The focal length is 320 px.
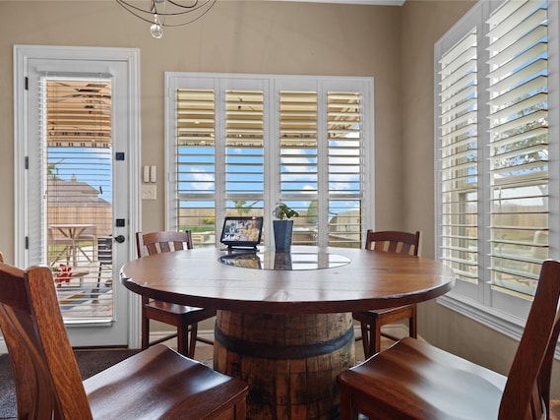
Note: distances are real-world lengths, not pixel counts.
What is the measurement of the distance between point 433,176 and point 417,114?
1.90 feet

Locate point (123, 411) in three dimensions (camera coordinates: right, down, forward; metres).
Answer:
(-0.41, 0.52, 0.83)

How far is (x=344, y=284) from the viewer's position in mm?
1025

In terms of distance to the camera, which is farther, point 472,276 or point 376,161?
point 376,161

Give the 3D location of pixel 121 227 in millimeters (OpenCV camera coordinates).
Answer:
(-1322, 147, 2683)

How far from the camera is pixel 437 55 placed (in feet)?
7.90

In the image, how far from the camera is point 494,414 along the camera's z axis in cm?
85

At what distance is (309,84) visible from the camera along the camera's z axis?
2.85 metres

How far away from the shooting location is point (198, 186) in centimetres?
276

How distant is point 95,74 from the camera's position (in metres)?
2.66

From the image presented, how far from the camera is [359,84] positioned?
2904mm

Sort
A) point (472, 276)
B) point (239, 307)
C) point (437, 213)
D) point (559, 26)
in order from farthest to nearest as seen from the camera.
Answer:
point (437, 213) → point (472, 276) → point (559, 26) → point (239, 307)

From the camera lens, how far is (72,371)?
0.61m

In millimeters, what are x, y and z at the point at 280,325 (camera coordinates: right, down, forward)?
(0, 406, 1142)

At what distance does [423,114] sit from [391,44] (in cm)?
81

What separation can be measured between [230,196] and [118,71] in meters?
1.39

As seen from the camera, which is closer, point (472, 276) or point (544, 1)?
point (544, 1)

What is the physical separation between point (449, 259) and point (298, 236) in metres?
1.18

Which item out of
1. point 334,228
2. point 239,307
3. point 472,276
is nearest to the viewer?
point 239,307

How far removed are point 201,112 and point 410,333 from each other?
2294mm

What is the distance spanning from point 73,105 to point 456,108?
2.91m

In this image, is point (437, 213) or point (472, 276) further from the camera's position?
point (437, 213)

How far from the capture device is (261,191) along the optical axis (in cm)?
281
